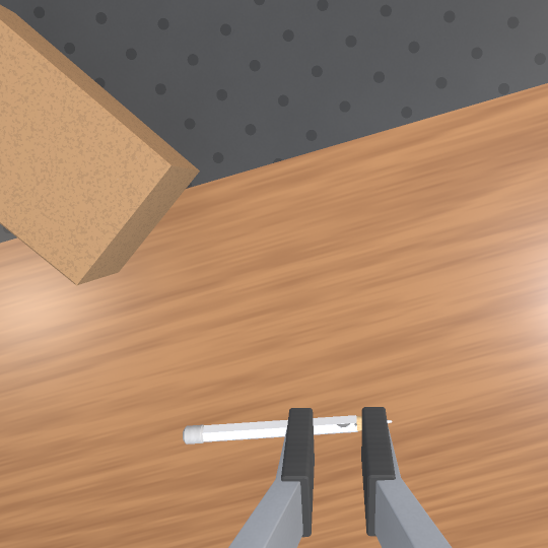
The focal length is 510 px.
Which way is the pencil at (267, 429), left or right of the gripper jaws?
The lateral correction needed for the pencil at (267, 429) is to the left.

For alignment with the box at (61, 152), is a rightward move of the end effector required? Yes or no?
No.

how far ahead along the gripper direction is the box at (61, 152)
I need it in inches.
Counting only the direction the gripper points, the box at (61, 152) is ahead of the jaw tips by 1.3in.

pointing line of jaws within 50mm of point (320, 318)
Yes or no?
Yes.

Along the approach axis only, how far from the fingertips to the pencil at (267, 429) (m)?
Depth-wise, along the approach, the pencil at (267, 429) lies in front of the fingers by 0.029m.

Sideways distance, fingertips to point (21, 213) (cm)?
Laterally, point (21, 213) lies away from the gripper tips by 10.5cm to the left.

